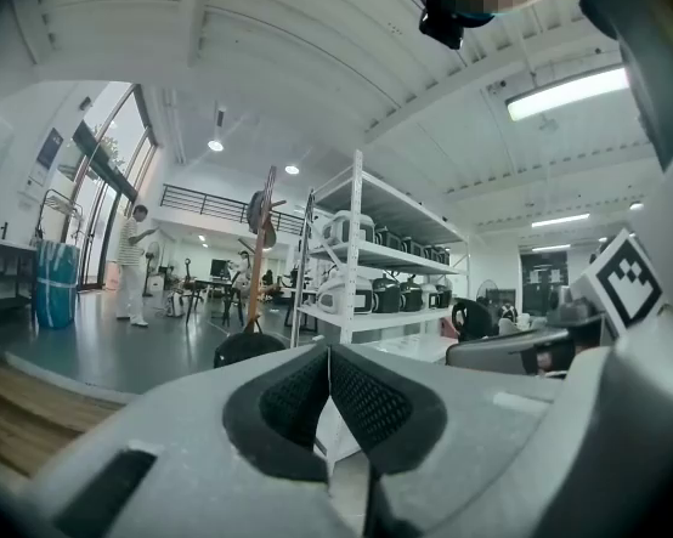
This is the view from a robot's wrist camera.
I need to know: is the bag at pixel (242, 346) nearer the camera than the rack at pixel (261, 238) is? Yes.
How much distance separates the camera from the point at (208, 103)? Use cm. About 284.8 centimeters.
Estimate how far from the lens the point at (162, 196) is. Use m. About 4.120 meters.
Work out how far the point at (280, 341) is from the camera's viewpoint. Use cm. About 69.8 centimeters.
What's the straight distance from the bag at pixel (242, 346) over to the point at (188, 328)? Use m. About 2.490 meters.
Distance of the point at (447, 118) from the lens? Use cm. About 141.0 centimeters.
